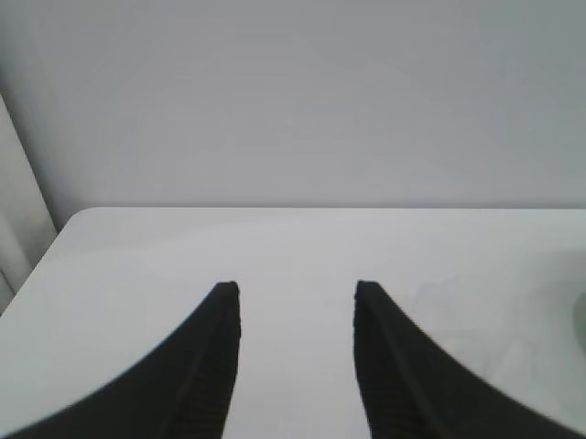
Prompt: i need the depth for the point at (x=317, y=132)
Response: 58.2 centimetres.

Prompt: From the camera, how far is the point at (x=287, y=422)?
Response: 37.8 centimetres.

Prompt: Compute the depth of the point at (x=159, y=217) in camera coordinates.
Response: 61.1 centimetres.

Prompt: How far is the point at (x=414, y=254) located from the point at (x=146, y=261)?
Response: 30.9 centimetres.

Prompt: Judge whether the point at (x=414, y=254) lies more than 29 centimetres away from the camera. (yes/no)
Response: Yes.

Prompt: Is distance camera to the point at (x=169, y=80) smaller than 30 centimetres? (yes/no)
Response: No.

